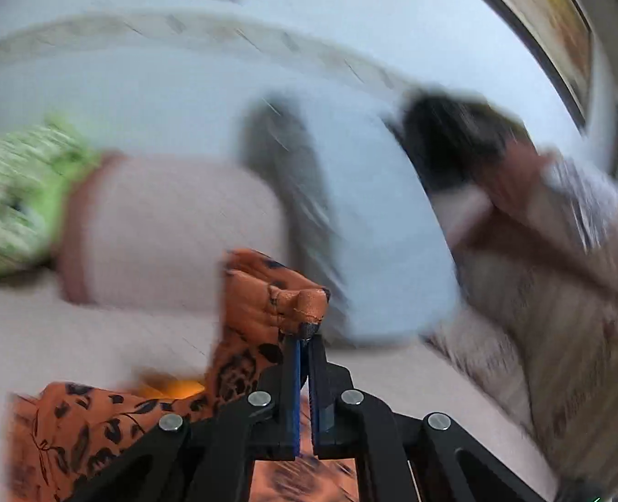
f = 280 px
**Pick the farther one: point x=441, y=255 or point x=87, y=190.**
point x=441, y=255

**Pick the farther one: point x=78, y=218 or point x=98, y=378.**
point x=78, y=218

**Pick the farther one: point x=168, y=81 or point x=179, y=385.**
point x=168, y=81

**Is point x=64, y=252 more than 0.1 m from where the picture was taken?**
yes

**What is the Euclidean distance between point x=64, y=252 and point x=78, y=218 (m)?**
0.066

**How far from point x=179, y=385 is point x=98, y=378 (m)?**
0.121

